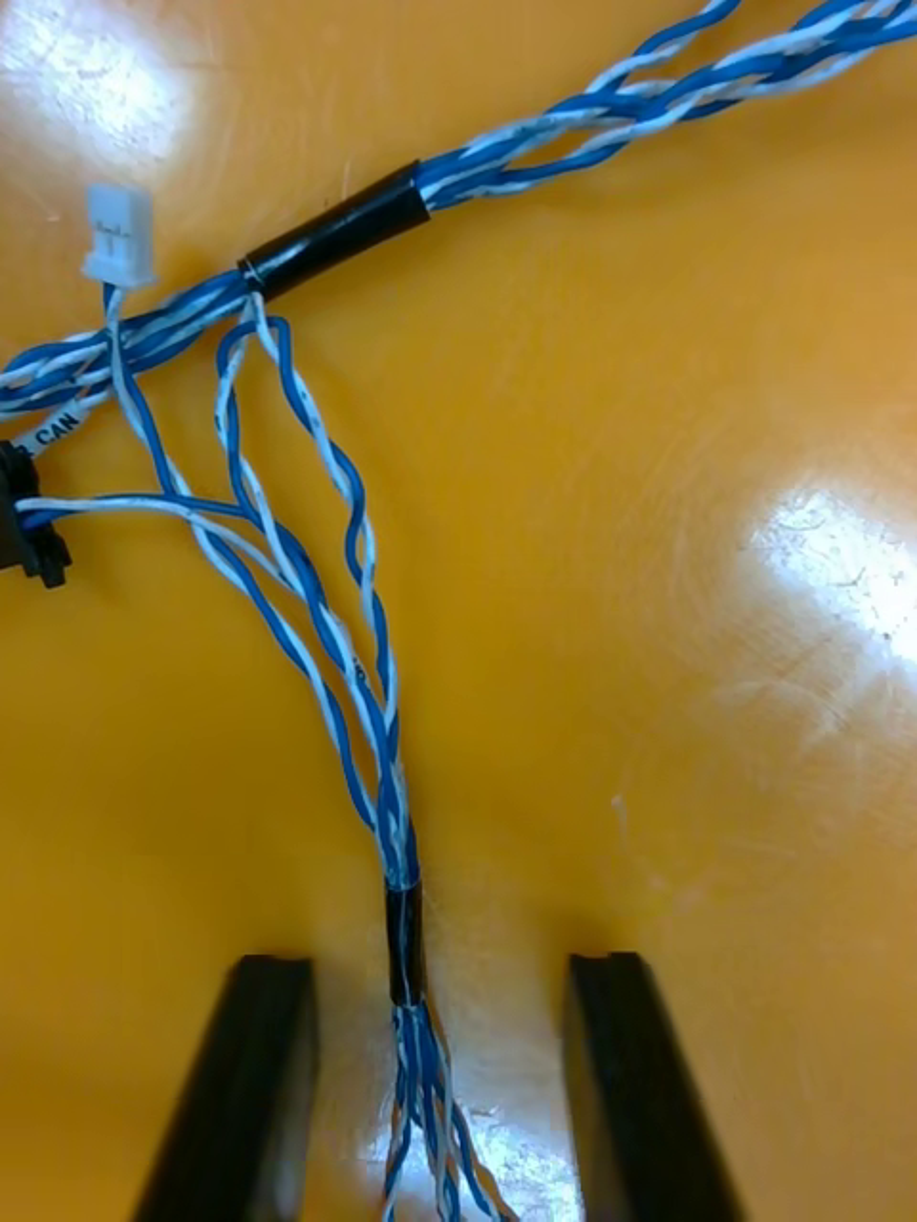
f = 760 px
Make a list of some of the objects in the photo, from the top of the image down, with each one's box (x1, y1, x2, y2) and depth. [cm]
- blue white wire harness: [0, 0, 917, 1222]; 7.9 cm
- black plastic connector: [239, 162, 430, 300]; 7.5 cm
- white plastic connector: [82, 183, 155, 288]; 6.9 cm
- black plastic connector: [386, 882, 426, 1006]; 9.4 cm

